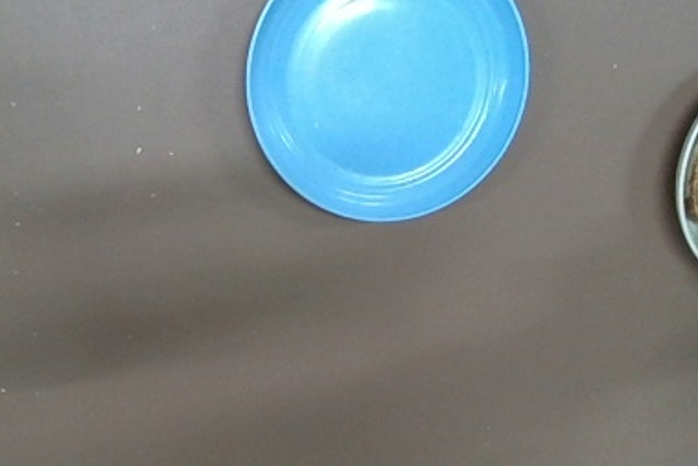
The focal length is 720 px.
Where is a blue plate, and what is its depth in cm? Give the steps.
Position in the image: (389, 58)
Endpoints: (247, 74), (527, 74)
Span in the image = 527 - 247 = 280 px
Actual span: about 19.5 cm
Distance from the camera = focal length * actual span / span in the image = 720 * 19.5 / 280 = 50.1 cm
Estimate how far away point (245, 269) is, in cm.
53.8
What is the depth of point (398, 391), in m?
0.577
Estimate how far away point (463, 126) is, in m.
0.515
